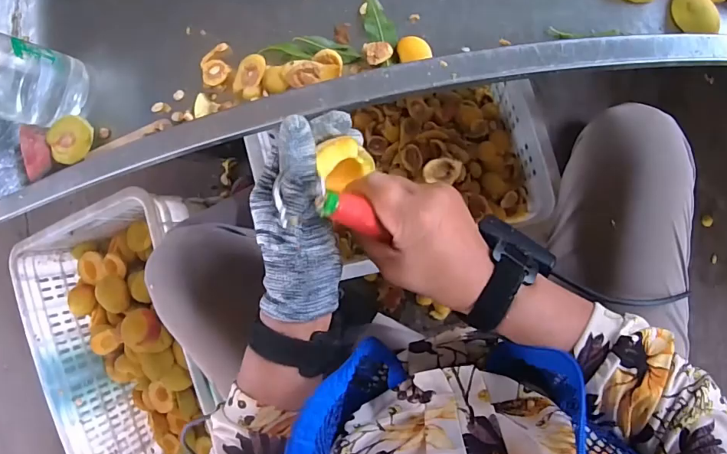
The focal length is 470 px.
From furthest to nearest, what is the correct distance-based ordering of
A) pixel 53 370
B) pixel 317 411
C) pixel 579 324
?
pixel 53 370 > pixel 579 324 > pixel 317 411

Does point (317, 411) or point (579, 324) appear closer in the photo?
point (317, 411)

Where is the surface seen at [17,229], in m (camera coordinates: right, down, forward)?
(-0.874, -0.020, 0.962)

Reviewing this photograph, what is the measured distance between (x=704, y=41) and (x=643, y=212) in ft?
0.609

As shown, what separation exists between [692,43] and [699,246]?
560 millimetres

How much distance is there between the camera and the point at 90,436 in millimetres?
699

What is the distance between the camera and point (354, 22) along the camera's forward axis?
42.8cm

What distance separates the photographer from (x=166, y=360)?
710 millimetres

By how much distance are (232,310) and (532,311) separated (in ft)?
0.816

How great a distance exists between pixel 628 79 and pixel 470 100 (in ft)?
1.107

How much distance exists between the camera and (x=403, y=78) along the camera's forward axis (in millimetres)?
371

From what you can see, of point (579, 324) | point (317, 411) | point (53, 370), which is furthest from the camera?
point (53, 370)

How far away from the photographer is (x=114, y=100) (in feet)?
1.557

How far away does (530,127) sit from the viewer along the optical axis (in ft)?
1.710

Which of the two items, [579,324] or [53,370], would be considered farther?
[53,370]

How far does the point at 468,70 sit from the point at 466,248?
158mm

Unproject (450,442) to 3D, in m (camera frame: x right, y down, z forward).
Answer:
(0.057, 0.132, 0.267)

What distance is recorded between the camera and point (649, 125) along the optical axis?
0.355 meters

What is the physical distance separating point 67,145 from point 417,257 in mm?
414

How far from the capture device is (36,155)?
0.437m

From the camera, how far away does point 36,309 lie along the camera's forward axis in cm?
67.6

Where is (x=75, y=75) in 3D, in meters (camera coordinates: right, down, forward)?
(-0.342, -0.197, 0.476)
